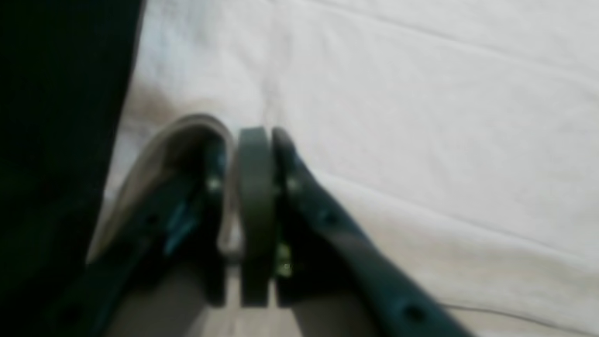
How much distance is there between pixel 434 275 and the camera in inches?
8.34

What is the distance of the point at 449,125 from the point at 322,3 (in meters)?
0.097

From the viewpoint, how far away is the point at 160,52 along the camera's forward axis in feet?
0.621

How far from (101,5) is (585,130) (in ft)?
0.959

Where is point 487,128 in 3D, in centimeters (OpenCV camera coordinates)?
(10.6, -2.3, 25.6)

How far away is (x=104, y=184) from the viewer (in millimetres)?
163

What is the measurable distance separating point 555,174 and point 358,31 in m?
0.143

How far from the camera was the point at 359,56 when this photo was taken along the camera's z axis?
0.237 m

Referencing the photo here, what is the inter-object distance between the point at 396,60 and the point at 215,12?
104 millimetres

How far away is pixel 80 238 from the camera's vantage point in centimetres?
15.3

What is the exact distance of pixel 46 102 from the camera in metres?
0.161

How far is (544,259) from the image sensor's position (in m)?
0.242

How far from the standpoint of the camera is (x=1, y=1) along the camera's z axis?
16.7cm

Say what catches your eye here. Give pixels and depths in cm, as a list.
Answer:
- T-shirt (478, 87): 26.4 cm

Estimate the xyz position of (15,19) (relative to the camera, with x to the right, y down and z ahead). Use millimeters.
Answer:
(-121, -64, 166)

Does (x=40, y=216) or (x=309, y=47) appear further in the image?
(x=309, y=47)

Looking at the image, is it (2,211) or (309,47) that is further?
(309,47)
